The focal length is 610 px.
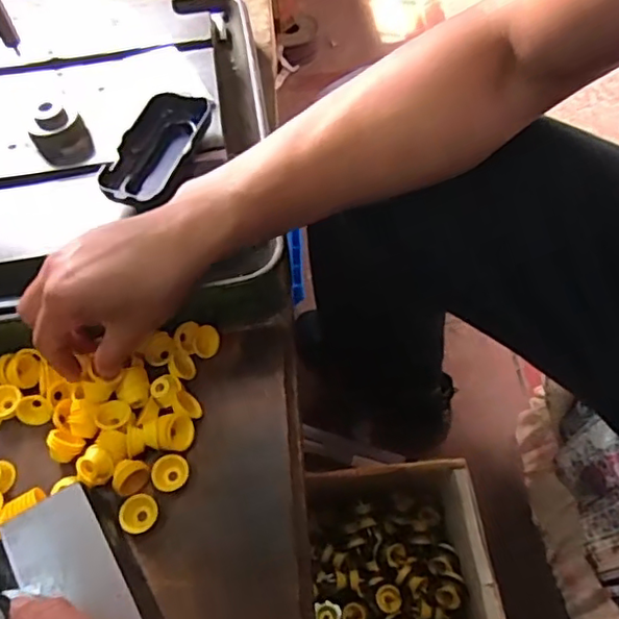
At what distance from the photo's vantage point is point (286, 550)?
39.6 cm

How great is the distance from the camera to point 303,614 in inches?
14.81

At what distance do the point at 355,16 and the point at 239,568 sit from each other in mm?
1356

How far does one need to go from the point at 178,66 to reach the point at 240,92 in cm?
6.6

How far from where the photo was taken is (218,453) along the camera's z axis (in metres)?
0.423

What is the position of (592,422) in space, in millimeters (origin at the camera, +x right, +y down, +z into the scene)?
(255, 102, 553)

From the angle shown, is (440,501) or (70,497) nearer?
(70,497)

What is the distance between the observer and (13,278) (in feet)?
1.465

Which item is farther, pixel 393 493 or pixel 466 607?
pixel 393 493

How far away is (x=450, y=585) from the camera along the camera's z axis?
1.967 ft

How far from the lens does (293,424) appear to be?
441 mm

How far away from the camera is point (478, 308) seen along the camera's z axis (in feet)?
1.684

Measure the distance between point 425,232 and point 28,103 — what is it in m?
0.356

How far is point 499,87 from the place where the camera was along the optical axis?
1.219 feet

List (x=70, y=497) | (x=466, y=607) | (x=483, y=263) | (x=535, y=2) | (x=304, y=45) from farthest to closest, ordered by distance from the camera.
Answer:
(x=304, y=45) → (x=466, y=607) → (x=483, y=263) → (x=70, y=497) → (x=535, y=2)

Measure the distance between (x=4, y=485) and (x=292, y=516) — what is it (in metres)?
0.196

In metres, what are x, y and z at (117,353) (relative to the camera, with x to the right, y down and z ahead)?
(-0.128, 0.029, 0.408)

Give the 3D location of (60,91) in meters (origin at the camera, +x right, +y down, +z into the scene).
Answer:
(-0.215, -0.189, 0.530)

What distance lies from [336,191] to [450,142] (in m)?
0.079

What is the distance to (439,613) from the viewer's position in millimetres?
600

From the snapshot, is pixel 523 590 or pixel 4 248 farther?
pixel 523 590

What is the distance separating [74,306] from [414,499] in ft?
1.446

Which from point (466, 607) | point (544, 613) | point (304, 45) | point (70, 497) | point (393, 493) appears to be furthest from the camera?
point (304, 45)
